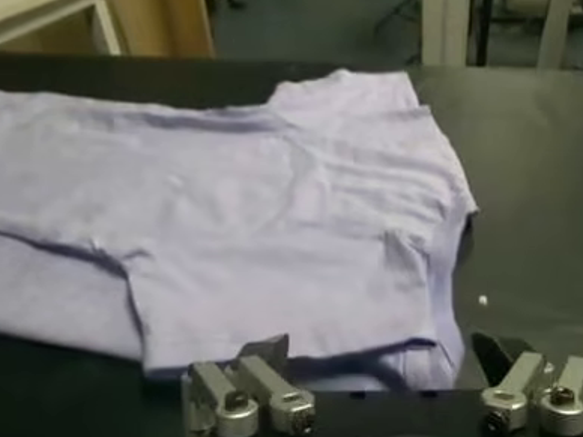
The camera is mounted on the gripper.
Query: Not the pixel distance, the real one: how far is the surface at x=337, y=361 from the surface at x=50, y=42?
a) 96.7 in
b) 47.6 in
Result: a
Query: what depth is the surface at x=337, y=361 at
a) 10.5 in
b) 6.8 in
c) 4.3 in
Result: a
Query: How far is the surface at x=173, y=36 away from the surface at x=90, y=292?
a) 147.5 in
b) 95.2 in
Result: b
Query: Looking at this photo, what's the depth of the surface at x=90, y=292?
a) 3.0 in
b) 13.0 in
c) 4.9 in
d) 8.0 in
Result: b
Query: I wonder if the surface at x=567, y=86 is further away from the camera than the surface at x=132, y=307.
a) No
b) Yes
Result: b
